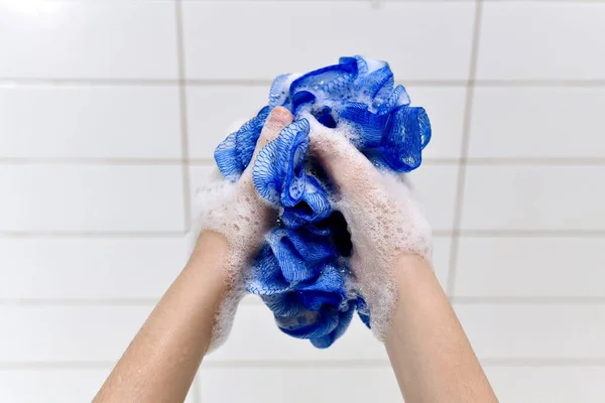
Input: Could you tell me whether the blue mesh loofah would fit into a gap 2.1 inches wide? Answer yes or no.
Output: no
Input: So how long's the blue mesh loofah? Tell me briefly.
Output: Roughly 7 inches at its longest.
